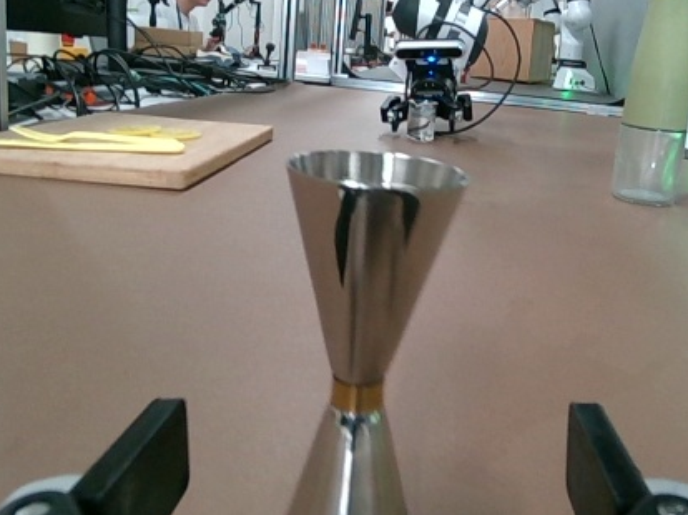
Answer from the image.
In the gripper frame, the vertical correction needed to align with the metal jigger is 5.6 cm up.
